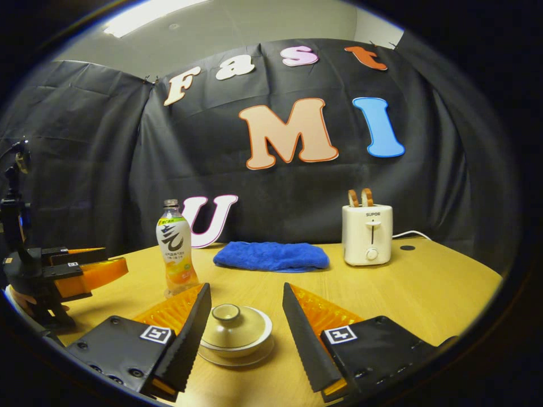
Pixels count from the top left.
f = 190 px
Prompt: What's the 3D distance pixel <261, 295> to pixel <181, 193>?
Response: around 75.8 cm

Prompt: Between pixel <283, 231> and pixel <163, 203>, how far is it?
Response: around 69.3 cm

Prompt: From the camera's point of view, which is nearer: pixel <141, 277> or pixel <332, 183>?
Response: pixel <141, 277>

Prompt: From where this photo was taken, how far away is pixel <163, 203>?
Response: around 89.5 cm

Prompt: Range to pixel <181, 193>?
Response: around 86.1 cm

